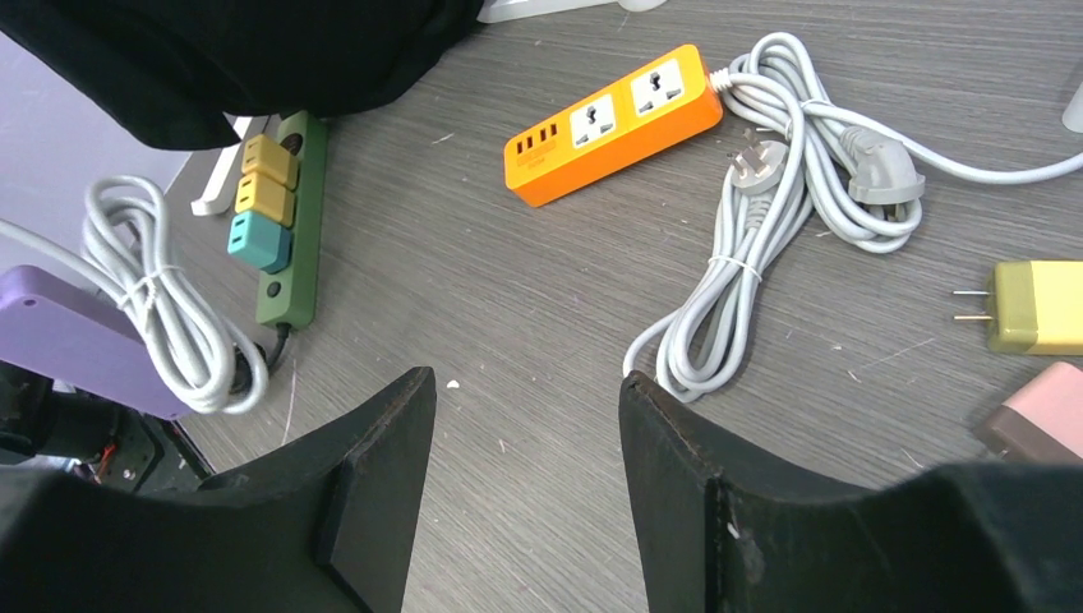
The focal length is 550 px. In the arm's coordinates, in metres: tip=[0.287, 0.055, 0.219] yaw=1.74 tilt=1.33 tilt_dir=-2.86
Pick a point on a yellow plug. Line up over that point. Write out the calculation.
Yellow plug: pixel (1032, 293)
Where the gripper would land: (677, 480)
Gap right in the picture ≈ 0.177 m
Gap up in the picture ≈ 0.066 m
Picture right, in the arm's axes = (cos(yaw), sin(yaw)) = (cos(1.74), sin(1.74)) = (-0.168, 0.986)
Picture up, in the arm's axes = (-sin(yaw), cos(yaw)) = (-0.986, -0.168)
Move = gap right × picture right + gap up × picture up = 0.177 × (-0.168, 0.986) + 0.066 × (-0.986, -0.168) = (-0.095, 0.163) m
Goal = tip + move = (0.287, 0.055) + (-0.095, 0.163) = (0.192, 0.218) m
Distance to move = √((-0.095)² + 0.163²) = 0.189 m
Lined up before moving (within 0.02 m)? 0.189 ≥ 0.02, so no
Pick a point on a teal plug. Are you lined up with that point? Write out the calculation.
Teal plug: pixel (261, 242)
Where the gripper would land: (677, 480)
Gap right in the picture ≈ -0.326 m
Gap up in the picture ≈ 0.215 m
Picture right, in the arm's axes = (cos(yaw), sin(yaw)) = (cos(1.74), sin(1.74)) = (-0.168, 0.986)
Picture up, in the arm's axes = (-sin(yaw), cos(yaw)) = (-0.986, -0.168)
Move = gap right × picture right + gap up × picture up = -0.326 × (-0.168, 0.986) + 0.215 × (-0.986, -0.168) = (-0.157, -0.358) m
Goal = tip + move = (0.287, 0.055) + (-0.157, -0.358) = (0.130, -0.303) m
Distance to move = √((-0.157)² + (-0.358)²) = 0.391 m
Lined up (within 0.02 m)? 0.391 ≥ 0.02, so no
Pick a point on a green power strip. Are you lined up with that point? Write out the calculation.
Green power strip: pixel (287, 287)
Where the gripper would land: (677, 480)
Gap right in the picture ≈ -0.324 m
Gap up in the picture ≈ 0.185 m
Picture right, in the arm's axes = (cos(yaw), sin(yaw)) = (cos(1.74), sin(1.74)) = (-0.168, 0.986)
Picture up, in the arm's axes = (-sin(yaw), cos(yaw)) = (-0.986, -0.168)
Move = gap right × picture right + gap up × picture up = -0.324 × (-0.168, 0.986) + 0.185 × (-0.986, -0.168) = (-0.128, -0.351) m
Goal = tip + move = (0.287, 0.055) + (-0.128, -0.351) = (0.159, -0.296) m
Distance to move = √((-0.128)² + (-0.351)²) = 0.374 m
Lined up (within 0.02 m)? 0.374 ≥ 0.02, so no
